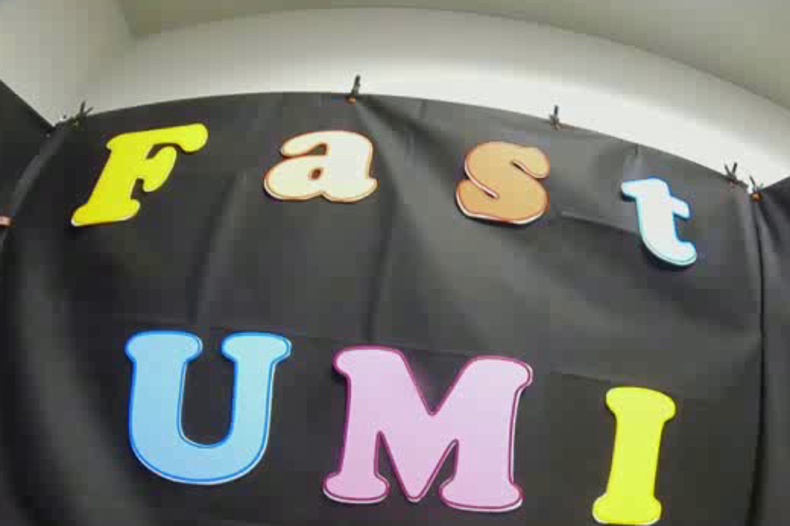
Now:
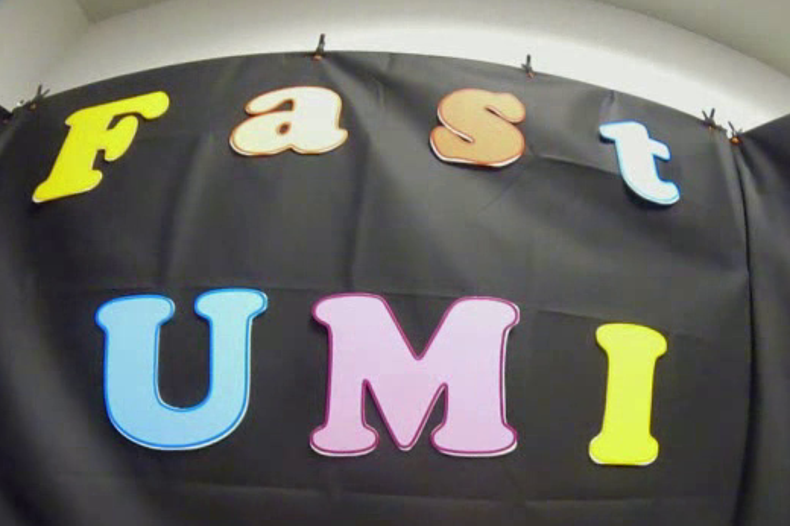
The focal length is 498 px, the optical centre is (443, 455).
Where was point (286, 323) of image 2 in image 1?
[308, 371]
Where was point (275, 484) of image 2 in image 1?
[287, 523]
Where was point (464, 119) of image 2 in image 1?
[489, 173]
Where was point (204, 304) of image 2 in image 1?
[230, 346]
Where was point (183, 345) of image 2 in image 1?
[207, 384]
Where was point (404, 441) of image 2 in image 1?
[414, 493]
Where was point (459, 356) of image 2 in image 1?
[471, 414]
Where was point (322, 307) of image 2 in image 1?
[343, 358]
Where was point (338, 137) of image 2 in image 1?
[367, 187]
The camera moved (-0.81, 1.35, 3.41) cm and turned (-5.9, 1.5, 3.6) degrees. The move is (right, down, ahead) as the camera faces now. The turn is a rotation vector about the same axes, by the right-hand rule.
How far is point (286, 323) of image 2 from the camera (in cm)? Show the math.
Same point in image 1: (308, 371)
Lens distortion: too large to triangulate
Depth by eye ≈ 78.9 cm
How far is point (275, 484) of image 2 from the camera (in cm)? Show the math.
Same point in image 1: (287, 523)
Lens distortion: too large to triangulate
Depth by eye ≈ 81.1 cm
